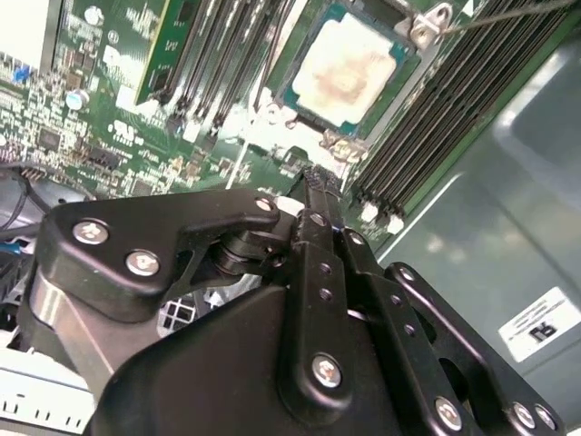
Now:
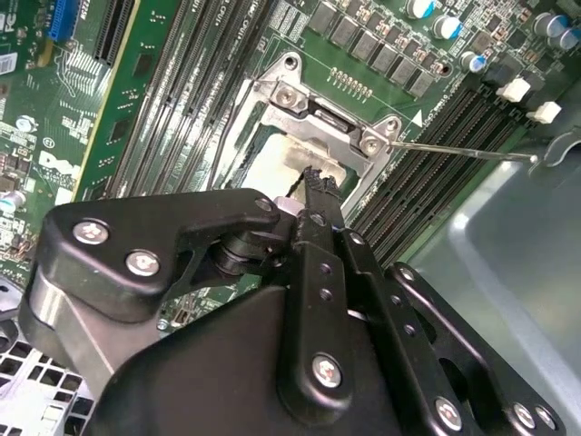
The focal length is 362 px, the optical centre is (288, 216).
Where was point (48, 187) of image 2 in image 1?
[111, 86]
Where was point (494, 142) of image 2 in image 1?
[544, 30]
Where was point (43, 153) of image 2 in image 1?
[107, 48]
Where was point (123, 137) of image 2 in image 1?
[187, 22]
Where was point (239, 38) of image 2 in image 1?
out of view
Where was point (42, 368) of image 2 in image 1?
hidden
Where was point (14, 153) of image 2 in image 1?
[81, 49]
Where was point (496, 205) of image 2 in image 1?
[544, 98]
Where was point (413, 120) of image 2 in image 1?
[464, 8]
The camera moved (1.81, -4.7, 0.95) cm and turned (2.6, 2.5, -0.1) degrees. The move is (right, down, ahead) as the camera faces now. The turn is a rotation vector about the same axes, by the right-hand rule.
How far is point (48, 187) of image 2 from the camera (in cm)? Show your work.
Match in image 1: (111, 86)
Lens distortion: small
Without the rotation = (111, 86) rotated by (-2.6, -2.5, 0.1) degrees = (94, 101)
Parallax in y = 101 - 187 = -86 px
Pixels from centre = 101 - 216 = -115 px
Depth = (focal length · move down - pixels from centre · move ahead) / parallax = (362 · (-4.7) - (-115) · 0.95) / (-86) = (-1701.4 - (-109.25)) / (-86) = -1592.15 / (-86) = 18.5 cm
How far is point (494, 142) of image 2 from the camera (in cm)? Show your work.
Match in image 1: (544, 30)
Lens distortion: small
Without the rotation = (544, 30) rotated by (-2.6, -2.5, 0.1) degrees = (516, 56)
Parallax in y = 56 - 142 = -86 px
Pixels from centre = 56 - 216 = -160 px
Depth = (focal length · move down - pixels from centre · move ahead) / parallax = (362 · (-4.7) - (-160) · 0.95) / (-86) = (-1701.4 - (-152)) / (-86) = -1549.4 / (-86) = 18.0 cm
